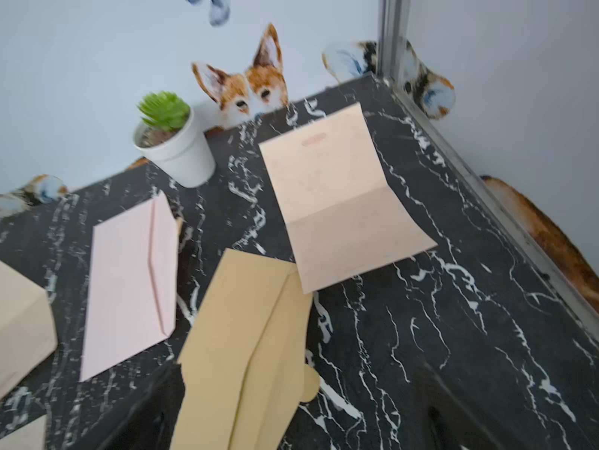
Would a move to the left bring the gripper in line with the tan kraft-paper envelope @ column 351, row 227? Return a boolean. False
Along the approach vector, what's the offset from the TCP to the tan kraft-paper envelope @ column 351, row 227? The approach-axis offset between the TCP and the tan kraft-paper envelope @ column 351, row 227 is 210 millimetres.
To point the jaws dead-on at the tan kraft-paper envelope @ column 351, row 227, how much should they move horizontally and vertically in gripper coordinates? Aligning the claw with the tan kraft-paper envelope @ column 351, row 227 in the gripper's frame takes 63 millimetres to the right and 48 millimetres down.
